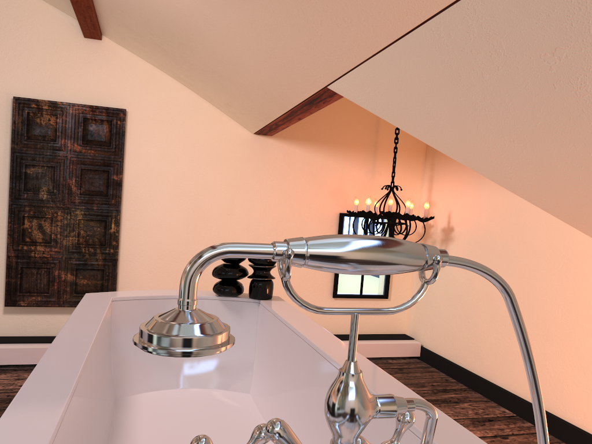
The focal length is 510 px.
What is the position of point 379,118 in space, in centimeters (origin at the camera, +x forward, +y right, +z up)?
(382, 62, 93)

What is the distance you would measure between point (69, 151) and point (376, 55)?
2.26m

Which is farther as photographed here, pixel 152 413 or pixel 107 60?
pixel 107 60

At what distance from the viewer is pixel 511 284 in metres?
2.93

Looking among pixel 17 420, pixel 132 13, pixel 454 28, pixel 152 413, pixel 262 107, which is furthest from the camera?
pixel 262 107

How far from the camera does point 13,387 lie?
9.01ft

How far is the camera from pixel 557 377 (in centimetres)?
259

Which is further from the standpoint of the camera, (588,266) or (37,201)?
(37,201)

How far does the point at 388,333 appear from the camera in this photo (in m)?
3.99

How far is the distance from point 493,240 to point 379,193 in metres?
1.01

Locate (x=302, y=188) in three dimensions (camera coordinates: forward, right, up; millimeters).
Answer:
(3681, 48, 386)

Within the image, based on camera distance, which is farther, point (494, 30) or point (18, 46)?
point (18, 46)

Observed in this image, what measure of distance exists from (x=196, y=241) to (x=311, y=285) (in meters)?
0.90

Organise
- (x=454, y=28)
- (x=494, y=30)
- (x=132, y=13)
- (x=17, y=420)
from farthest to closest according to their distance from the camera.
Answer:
(x=132, y=13) → (x=454, y=28) → (x=494, y=30) → (x=17, y=420)

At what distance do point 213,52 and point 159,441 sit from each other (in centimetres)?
181

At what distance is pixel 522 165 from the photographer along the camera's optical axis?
54.3 inches

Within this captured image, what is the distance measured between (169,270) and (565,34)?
2.87m

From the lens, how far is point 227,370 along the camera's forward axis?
2.12 meters

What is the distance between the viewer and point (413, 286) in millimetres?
3987

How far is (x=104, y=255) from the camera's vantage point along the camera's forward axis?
3295mm

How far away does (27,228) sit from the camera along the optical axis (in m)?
3.14

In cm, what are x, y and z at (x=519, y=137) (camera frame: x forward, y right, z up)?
(133, 58, 27)

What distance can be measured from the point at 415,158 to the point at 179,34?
2.07 meters
